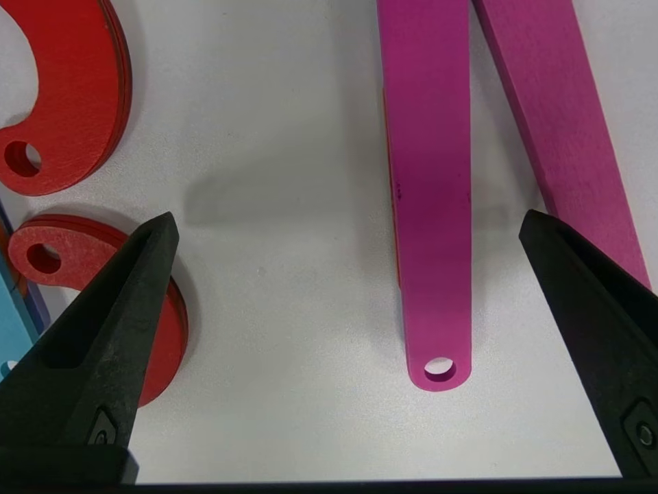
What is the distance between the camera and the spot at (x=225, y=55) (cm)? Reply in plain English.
The estimated depth of the spot at (x=225, y=55) from the camera is 11.1 centimetres.
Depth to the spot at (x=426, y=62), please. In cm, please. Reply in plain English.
The z-distance from the camera to the spot at (x=426, y=62) is 10.4 centimetres.
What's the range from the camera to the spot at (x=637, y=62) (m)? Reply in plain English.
The camera sees the spot at (x=637, y=62) at a depth of 0.112 metres.
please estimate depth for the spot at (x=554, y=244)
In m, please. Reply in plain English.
The estimated depth of the spot at (x=554, y=244) from the camera is 0.102 metres.
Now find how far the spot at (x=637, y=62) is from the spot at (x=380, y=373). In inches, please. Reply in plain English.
Going straight from the spot at (x=380, y=373) to the spot at (x=637, y=62) covers 4.6 inches.
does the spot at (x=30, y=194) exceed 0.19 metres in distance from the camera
no
